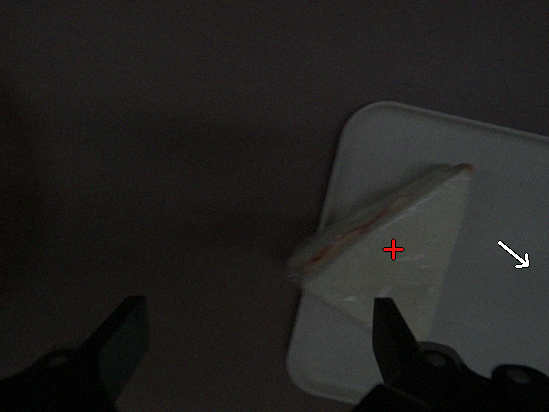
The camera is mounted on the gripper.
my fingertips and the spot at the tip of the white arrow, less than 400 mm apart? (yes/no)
Yes
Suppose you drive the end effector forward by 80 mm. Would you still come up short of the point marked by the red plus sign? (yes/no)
Yes
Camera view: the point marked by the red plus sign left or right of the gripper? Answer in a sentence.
Compared with the jaws, the point marked by the red plus sign is off to the right.
